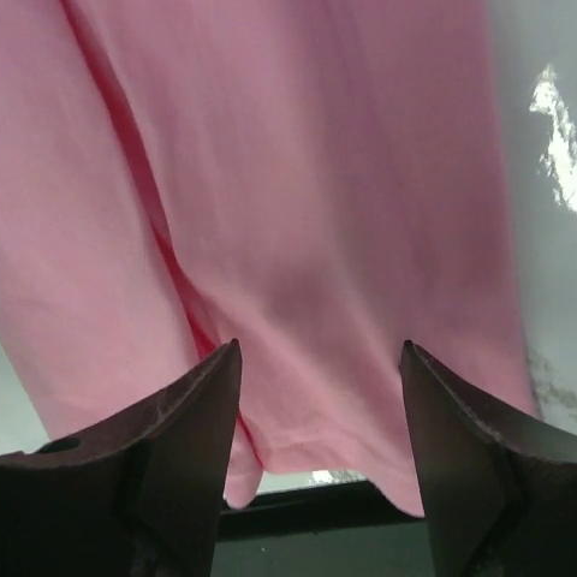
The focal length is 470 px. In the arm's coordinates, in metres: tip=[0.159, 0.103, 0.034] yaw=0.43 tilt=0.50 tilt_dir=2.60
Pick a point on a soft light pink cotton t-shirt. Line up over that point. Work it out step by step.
Soft light pink cotton t-shirt: at (265, 173)
Spot straight below the gripper: (334, 328)
Offset right in the picture ≈ -0.025 m
Offset up in the picture ≈ 0.050 m
Picture right, in the arm's axes = (cos(yaw), sin(yaw)) = (cos(0.43), sin(0.43)) = (0.909, 0.417)
Picture up, in the arm's axes = (-sin(yaw), cos(yaw)) = (-0.417, 0.909)
Move = offset right · picture right + offset up · picture up = -0.025 · (0.909, 0.417) + 0.050 · (-0.417, 0.909) = (-0.044, 0.035) m
Goal = tip + move = (0.159, 0.103) + (-0.044, 0.035) = (0.115, 0.138) m
Distance to move = √((-0.044)² + 0.035²) = 0.056 m
Lined up to begin with (within 0.02 m)? 0.056 ≥ 0.02, so no
